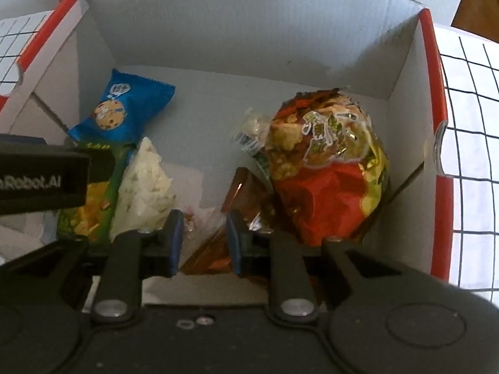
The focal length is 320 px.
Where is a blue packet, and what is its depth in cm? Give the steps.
Position in the image: (131, 98)
Opposite edges: (102, 96), (144, 127)
Apparent size = √((144 − 102)² + (127 − 96)²) = 52 px
Physical size ≈ 4.5 cm
Distance = focal length × physical size / apparent size = 320 × 4.5 / 52 = 27.7 cm
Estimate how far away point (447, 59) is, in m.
0.26
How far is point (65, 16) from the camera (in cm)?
23.2
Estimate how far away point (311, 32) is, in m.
0.22
